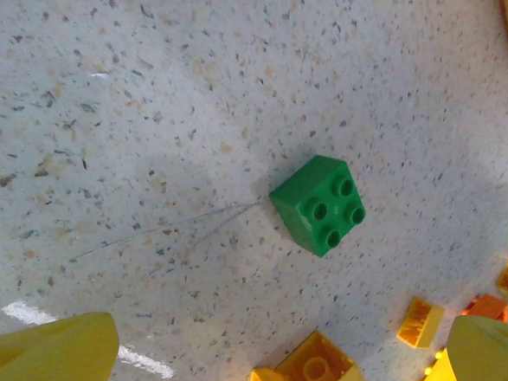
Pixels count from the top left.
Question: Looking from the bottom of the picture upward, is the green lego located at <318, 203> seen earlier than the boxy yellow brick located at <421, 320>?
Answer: no

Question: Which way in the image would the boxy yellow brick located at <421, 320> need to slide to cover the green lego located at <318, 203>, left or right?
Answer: left

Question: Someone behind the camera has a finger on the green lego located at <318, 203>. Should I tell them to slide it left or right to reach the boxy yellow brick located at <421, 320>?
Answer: right

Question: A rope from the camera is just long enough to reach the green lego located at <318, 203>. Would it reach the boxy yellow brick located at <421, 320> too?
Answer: no

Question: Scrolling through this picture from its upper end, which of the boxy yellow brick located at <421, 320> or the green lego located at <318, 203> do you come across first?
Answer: the green lego

